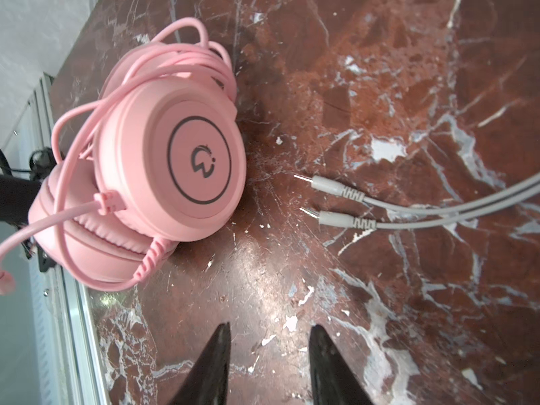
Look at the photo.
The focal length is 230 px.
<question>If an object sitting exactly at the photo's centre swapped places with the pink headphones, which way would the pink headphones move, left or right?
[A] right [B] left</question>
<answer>[A] right</answer>
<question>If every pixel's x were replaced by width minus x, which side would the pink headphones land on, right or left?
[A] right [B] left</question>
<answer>[A] right</answer>
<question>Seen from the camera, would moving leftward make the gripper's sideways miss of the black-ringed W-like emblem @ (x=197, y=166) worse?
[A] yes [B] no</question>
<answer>[B] no</answer>
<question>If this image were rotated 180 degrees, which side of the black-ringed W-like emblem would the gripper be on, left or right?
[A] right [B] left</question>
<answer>[B] left</answer>
